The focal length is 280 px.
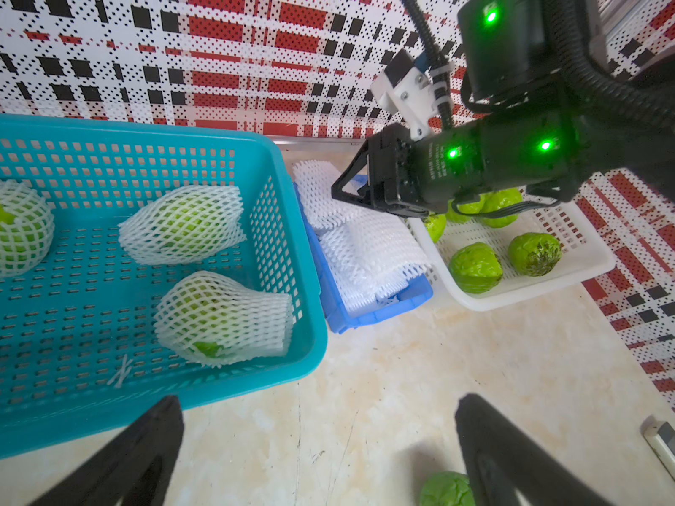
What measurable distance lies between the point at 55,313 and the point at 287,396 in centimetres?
24.3

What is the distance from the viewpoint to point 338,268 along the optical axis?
0.34 metres

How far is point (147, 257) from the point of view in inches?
11.31

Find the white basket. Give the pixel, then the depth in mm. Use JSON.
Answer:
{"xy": [523, 293], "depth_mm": 355}

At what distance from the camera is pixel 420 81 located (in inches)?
10.23

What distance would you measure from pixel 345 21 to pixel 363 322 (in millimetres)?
404

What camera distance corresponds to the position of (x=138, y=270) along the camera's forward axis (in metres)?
0.31

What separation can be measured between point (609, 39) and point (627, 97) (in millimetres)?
639

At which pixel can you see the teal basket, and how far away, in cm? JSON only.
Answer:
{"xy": [85, 127], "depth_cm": 25.5}

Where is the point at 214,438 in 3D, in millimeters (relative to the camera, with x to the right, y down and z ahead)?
(-117, 165, 265)

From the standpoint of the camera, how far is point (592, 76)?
0.16m

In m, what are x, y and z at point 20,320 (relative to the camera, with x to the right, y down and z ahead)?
(-0.298, 0.059, 0.248)

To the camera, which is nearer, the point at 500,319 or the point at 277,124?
the point at 500,319

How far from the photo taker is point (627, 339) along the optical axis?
0.60 metres

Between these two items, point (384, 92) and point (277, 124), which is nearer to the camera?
point (384, 92)

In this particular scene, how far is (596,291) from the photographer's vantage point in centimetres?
63.2

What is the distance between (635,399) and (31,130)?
2.791ft

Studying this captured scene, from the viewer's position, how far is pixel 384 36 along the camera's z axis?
1.498 ft

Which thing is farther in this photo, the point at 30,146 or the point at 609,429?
the point at 609,429

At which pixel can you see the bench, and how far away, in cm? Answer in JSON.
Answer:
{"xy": [391, 394], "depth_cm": 34.9}
